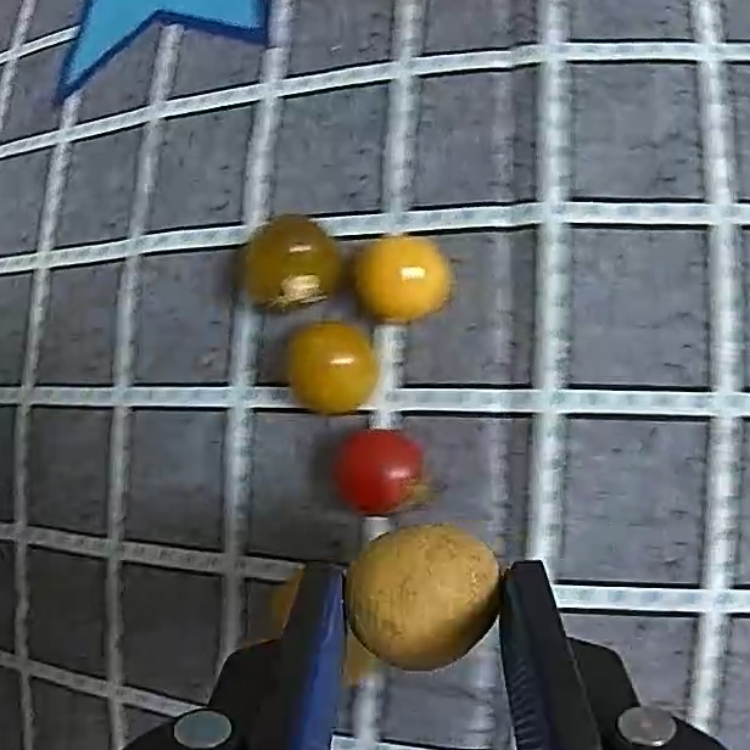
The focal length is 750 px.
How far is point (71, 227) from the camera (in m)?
0.210
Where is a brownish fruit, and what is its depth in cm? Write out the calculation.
Pixel: (420, 592)
Edge pixels: (421, 525), (421, 670)
Span in the image = 670 - 525 = 145 px
Physical span ~ 2.3 cm
Depth = focal length * physical span / span in the image = 750 * 2.3 / 145 = 11.9 cm
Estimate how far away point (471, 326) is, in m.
0.171
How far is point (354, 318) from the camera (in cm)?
17.9
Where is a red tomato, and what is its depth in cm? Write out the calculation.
Pixel: (379, 466)
Edge pixels: (335, 472), (423, 472)
Span in the image = 423 - 335 = 88 px
Physical span ~ 1.9 cm
Depth = focal length * physical span / span in the image = 750 * 1.9 / 88 = 16.2 cm
